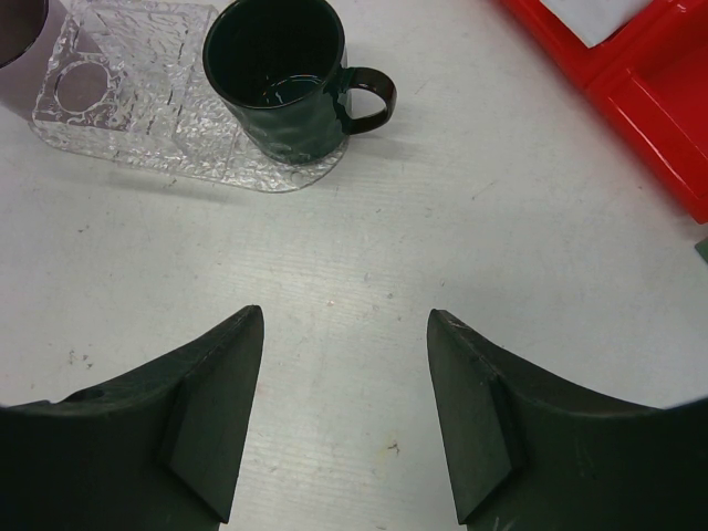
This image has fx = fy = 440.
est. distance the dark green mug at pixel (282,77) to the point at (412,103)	10 centimeters.
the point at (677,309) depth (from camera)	29 centimeters.
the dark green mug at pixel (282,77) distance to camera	34 centimeters.
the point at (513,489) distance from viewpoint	7 centimeters.
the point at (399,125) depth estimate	34 centimeters.
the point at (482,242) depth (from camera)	31 centimeters.
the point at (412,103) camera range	34 centimeters.
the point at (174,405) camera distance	8 centimeters.
